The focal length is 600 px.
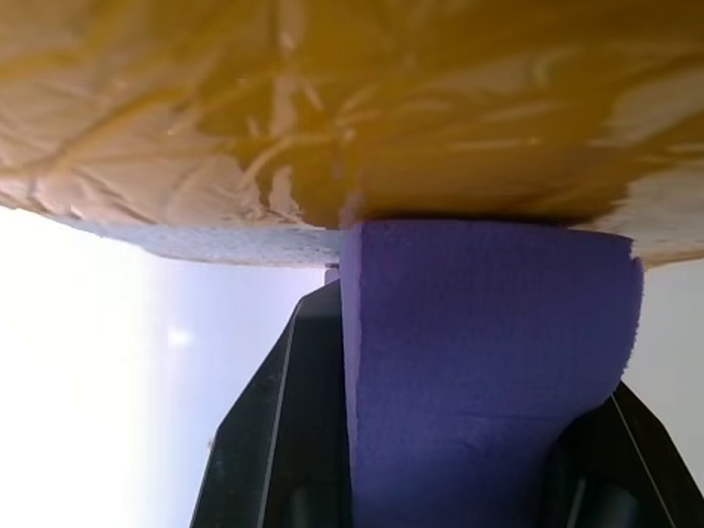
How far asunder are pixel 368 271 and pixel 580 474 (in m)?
0.030

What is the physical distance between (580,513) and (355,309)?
3.2 centimetres

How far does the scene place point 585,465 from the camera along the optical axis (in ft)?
0.201

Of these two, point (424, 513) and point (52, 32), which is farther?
point (424, 513)

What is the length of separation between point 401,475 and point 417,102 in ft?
0.129

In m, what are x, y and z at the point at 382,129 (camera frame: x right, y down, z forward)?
(0.002, -0.011, 0.047)

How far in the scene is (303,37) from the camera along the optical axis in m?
0.037

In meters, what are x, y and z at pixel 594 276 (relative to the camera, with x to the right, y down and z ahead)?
(0.024, 0.001, 0.059)

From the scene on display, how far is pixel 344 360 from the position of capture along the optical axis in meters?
0.069

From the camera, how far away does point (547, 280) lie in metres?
0.058

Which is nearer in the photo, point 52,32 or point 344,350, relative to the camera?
point 52,32

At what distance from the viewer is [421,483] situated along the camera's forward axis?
64 millimetres

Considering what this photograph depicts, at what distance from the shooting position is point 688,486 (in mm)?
62

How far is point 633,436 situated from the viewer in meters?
0.064

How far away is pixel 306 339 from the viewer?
0.072m

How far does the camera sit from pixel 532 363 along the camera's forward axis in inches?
2.36

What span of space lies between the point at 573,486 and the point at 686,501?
0.037 ft

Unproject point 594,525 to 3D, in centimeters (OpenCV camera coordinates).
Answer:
(2.5, 2.7, 6.2)

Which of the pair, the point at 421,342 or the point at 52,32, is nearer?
the point at 52,32

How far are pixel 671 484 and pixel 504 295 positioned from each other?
27 mm
